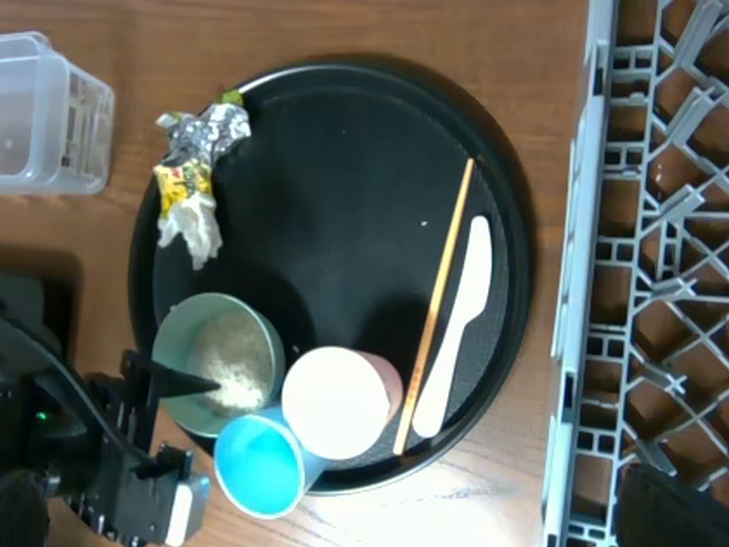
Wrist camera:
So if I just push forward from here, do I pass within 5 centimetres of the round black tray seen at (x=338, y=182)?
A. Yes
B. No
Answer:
A
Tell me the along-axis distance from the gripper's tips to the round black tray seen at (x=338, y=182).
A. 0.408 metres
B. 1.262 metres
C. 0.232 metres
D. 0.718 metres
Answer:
A
